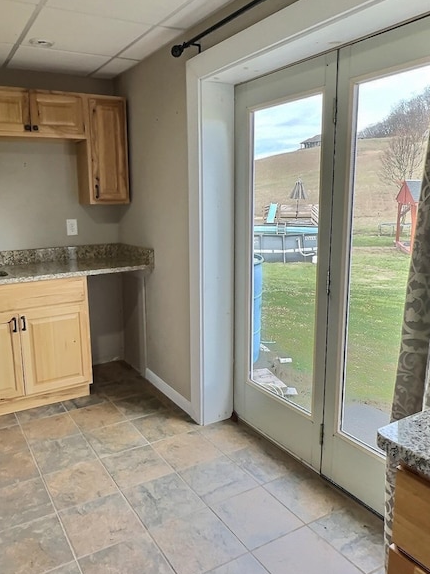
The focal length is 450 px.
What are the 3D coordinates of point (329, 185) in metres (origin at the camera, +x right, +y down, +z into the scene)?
(0.51, -0.46, 2.07)

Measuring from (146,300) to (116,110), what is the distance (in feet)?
4.74

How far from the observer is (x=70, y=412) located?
118 inches

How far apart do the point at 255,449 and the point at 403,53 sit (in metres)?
2.03

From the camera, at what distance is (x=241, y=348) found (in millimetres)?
2798

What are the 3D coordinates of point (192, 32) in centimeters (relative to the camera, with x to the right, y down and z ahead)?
(-13, -143, 249)

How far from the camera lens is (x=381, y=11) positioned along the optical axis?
1594mm

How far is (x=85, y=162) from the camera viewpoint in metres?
3.29

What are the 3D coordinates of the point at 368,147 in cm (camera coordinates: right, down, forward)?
(62, -57, 190)

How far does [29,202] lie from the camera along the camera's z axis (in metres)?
3.34

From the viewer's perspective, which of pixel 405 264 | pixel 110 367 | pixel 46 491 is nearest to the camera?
pixel 405 264

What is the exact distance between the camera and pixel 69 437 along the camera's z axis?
2684mm

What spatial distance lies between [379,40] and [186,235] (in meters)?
1.43

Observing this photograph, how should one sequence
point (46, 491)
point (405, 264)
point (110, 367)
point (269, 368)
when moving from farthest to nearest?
point (110, 367), point (269, 368), point (46, 491), point (405, 264)

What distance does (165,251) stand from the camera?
3.05 meters

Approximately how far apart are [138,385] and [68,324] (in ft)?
2.54

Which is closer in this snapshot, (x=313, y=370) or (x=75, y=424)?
(x=313, y=370)

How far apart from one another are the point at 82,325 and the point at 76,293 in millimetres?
240

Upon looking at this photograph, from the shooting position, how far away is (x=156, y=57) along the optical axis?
2.86 m

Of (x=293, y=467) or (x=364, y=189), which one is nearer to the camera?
(x=364, y=189)

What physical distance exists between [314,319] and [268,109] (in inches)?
43.7

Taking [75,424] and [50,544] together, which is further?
[75,424]

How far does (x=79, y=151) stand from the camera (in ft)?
11.2
